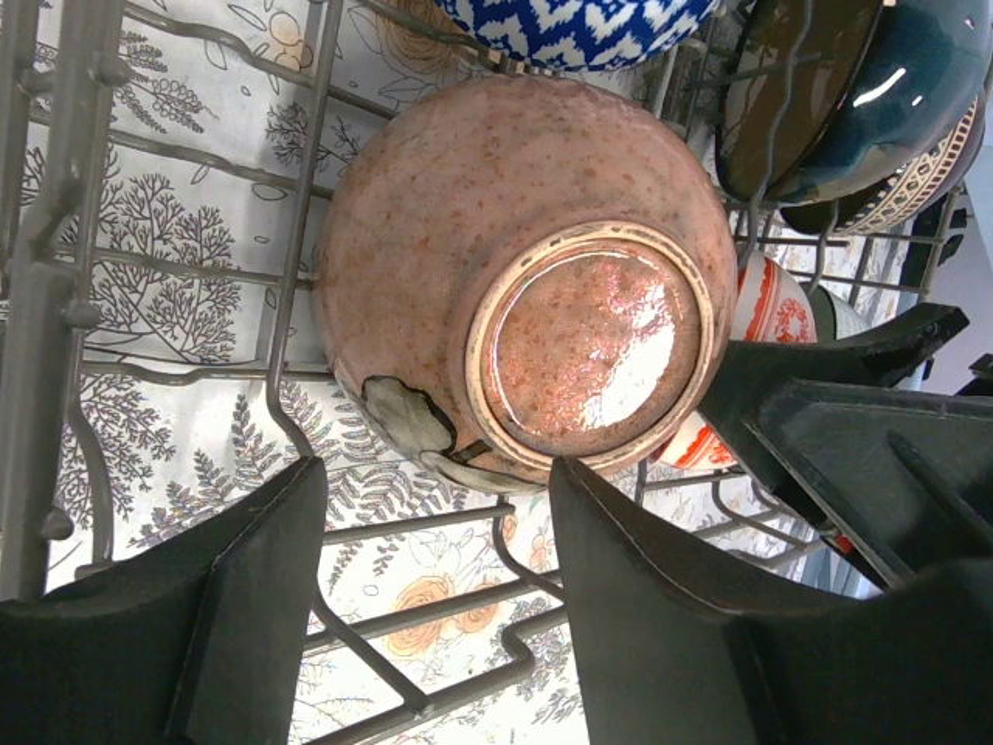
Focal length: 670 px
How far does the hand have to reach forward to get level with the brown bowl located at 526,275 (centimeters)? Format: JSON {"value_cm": 3.5}
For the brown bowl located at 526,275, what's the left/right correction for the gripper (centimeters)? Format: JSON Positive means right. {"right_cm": 2.0}
